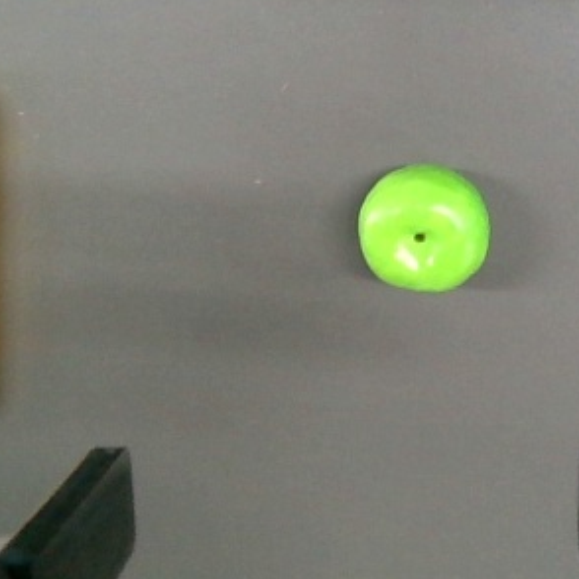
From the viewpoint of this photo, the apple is 43cm away.
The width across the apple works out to 8cm.
